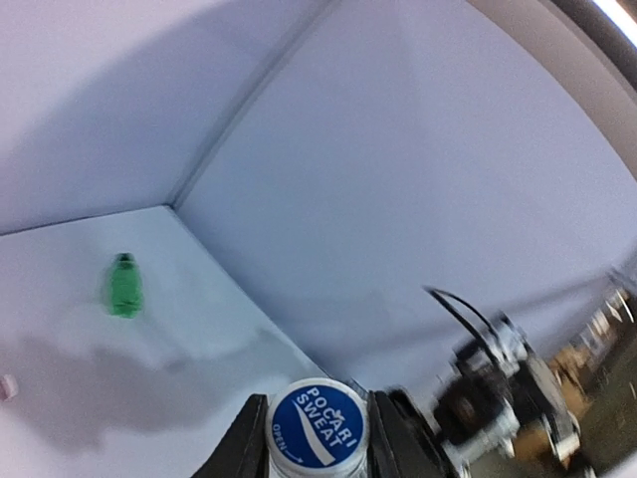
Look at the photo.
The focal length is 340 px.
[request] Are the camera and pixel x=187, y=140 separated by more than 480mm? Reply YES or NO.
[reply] YES
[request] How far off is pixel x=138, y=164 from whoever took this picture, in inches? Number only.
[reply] 27.2
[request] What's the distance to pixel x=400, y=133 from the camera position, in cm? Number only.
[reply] 75.3
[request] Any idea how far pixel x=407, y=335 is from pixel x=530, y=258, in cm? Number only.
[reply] 36.7
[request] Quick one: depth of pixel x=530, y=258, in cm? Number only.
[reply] 70.3
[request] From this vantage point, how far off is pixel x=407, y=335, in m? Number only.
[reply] 0.824
